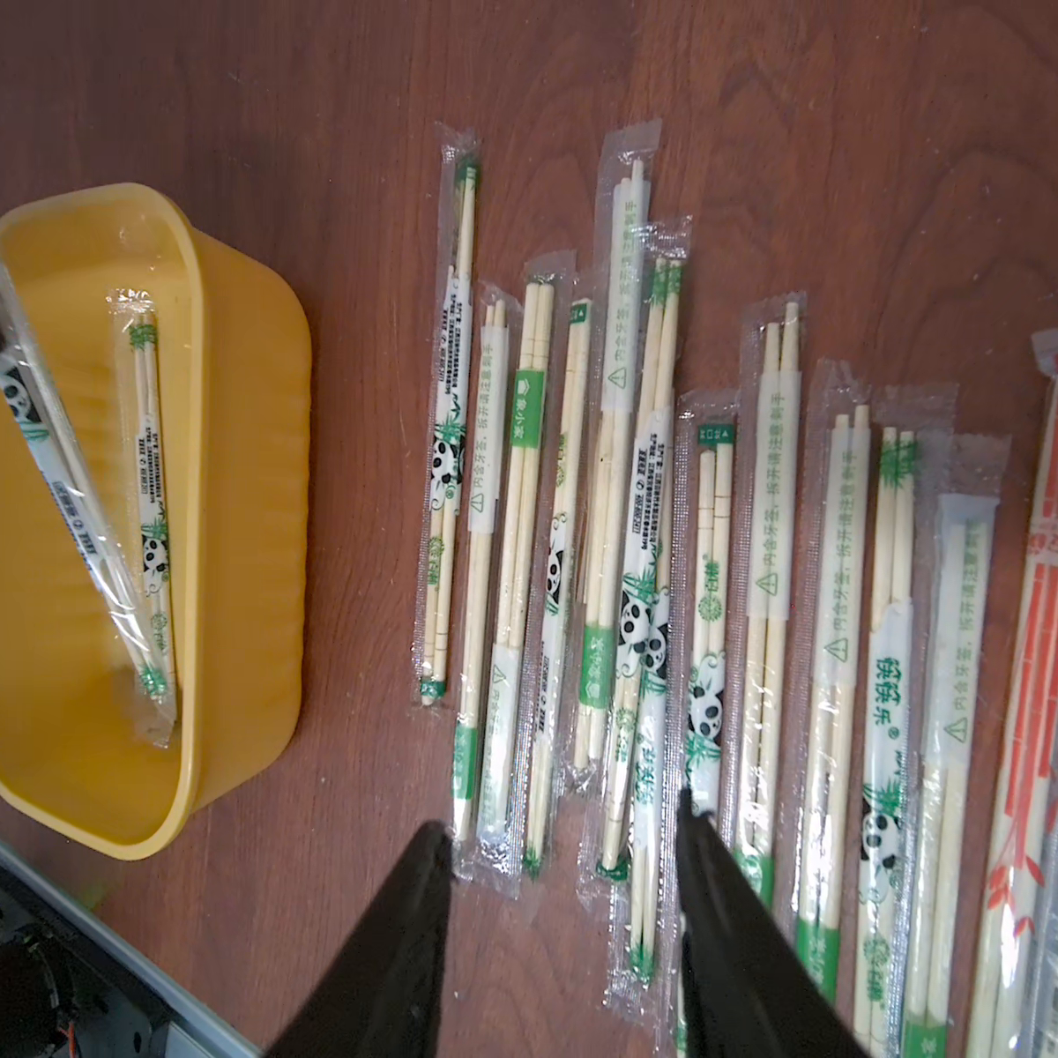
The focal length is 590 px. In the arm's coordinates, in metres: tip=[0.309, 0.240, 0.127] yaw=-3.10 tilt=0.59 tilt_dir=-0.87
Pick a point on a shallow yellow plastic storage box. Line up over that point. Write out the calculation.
Shallow yellow plastic storage box: at (113, 791)
Spot straight below the gripper: (704, 685)
Gap right in the picture ≈ -0.255 m
Gap up in the picture ≈ -0.063 m
Picture right, in the arm's axes = (cos(yaw), sin(yaw)) = (cos(-3.10), sin(-3.10)) = (-0.999, -0.042)
Picture up, in the arm's axes = (-sin(yaw), cos(yaw)) = (0.042, -0.999)
Move = gap right × picture right + gap up × picture up = -0.255 × (-0.999, -0.042) + (-0.063) × (0.042, -0.999) = (0.252, 0.074) m
Goal = tip + move = (0.309, 0.240) + (0.252, 0.074) = (0.561, 0.314) m
Length of the move = √(0.252² + 0.074²) = 0.263 m
Lined up before moving (within 0.02 m)? 0.263 ≥ 0.02, so no
